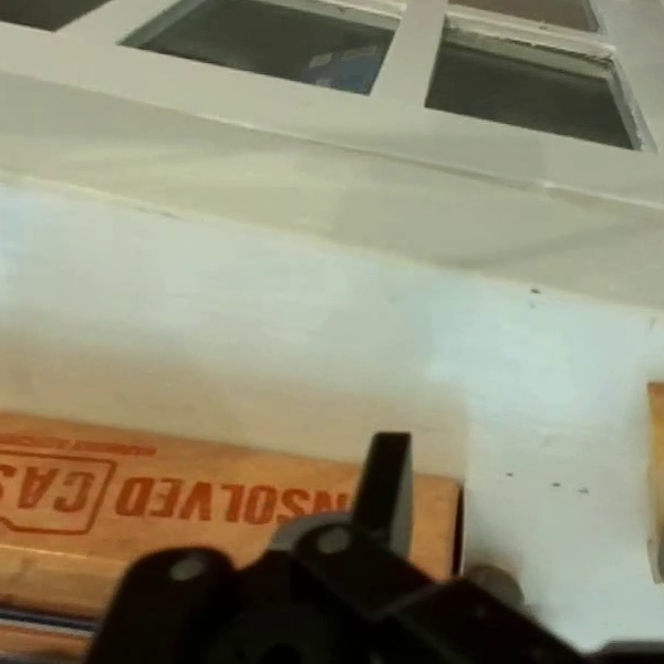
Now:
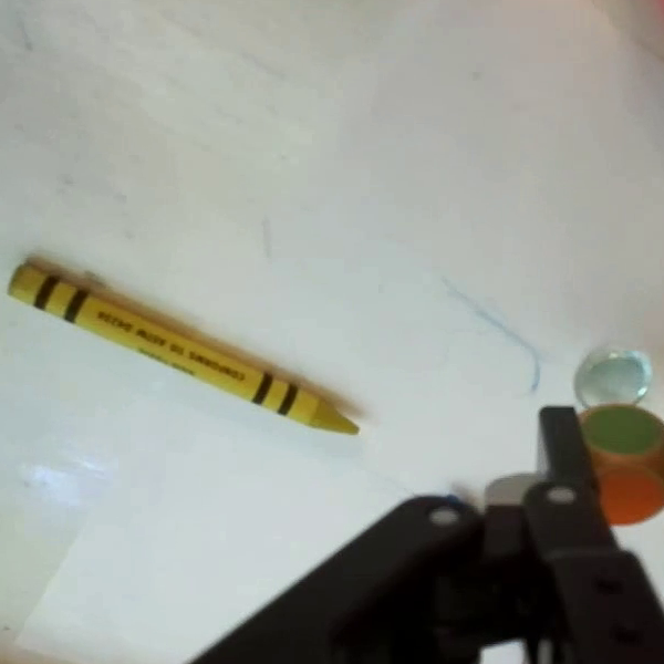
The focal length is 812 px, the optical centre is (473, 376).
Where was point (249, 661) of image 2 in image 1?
on the gripper
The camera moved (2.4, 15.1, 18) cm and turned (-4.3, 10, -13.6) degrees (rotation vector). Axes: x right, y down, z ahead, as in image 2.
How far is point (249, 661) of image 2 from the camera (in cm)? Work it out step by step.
Match in image 1: it moves with the camera, so can't triangulate
Depth by eye: about 9.0 cm
